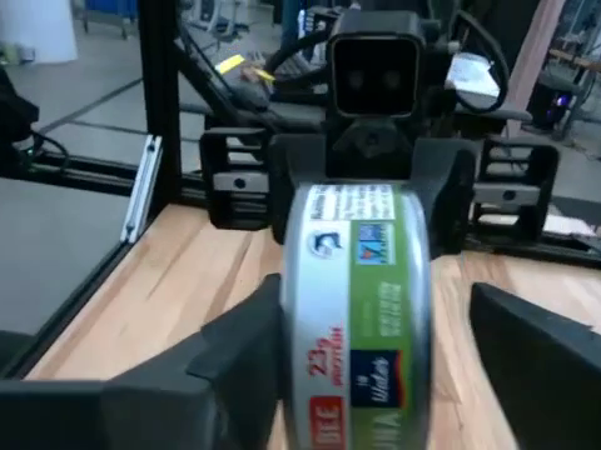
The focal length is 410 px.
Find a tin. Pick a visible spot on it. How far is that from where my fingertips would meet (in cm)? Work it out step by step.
Where the fingertips would meet: pixel (386, 297), depth ≈ 10.9 cm
Tin: pixel (356, 275), depth ≈ 9.4 cm
Forward = object depth − fingertip depth = 9.4 − 10.9 = -1.5 cm
Right of the fingertips ≈ -0.8 cm
Down from the fingertips ≈ -0.8 cm
Distance = √(forward² + right² + down²) = √((-1.5)² + (-0.8)² + (-0.8)²) = 1.9 cm
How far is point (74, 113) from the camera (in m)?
2.923
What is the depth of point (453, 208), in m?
0.202
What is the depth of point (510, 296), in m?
0.094
